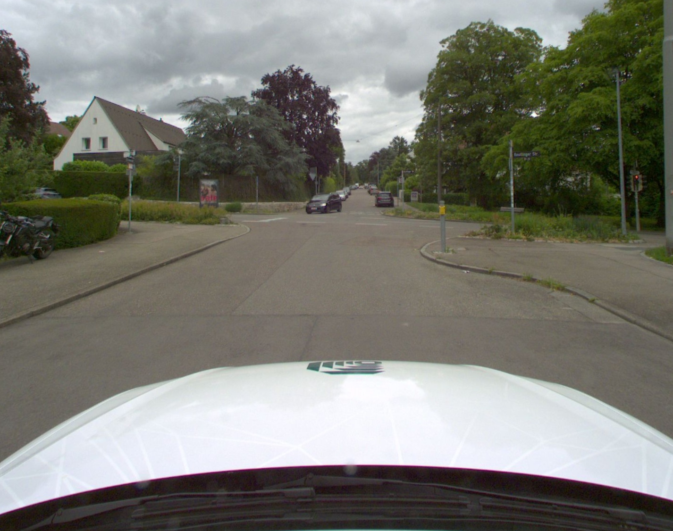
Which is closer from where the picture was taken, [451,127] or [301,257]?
[301,257]

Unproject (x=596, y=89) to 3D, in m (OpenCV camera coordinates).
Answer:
(14.64, -9.74, 24.41)

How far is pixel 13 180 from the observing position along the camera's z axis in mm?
15493

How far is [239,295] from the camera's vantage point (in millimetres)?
6806

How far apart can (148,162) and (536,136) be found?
1154 inches

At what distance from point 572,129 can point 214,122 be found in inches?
1024

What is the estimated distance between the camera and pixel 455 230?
17.8 m

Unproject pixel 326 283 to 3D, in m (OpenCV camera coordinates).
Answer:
(-0.16, 0.25, 7.49)

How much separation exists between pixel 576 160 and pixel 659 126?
4.20m

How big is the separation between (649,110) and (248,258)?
82.0 ft

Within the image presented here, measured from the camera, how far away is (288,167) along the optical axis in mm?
40314

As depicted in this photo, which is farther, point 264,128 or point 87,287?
point 264,128

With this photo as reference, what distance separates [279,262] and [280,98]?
162 feet

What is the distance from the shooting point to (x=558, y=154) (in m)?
25.4

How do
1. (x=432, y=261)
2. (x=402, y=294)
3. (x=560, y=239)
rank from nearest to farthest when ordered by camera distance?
(x=402, y=294), (x=432, y=261), (x=560, y=239)

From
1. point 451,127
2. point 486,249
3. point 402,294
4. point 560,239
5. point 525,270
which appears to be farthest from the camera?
point 451,127

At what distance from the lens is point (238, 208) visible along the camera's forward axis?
33739mm

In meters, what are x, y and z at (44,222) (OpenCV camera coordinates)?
(-6.42, -0.95, 10.04)

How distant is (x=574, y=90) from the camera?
2587cm

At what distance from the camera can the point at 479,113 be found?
3714 cm

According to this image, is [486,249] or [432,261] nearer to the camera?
[432,261]

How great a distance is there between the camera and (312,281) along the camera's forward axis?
7687 millimetres

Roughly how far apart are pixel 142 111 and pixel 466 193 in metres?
40.2
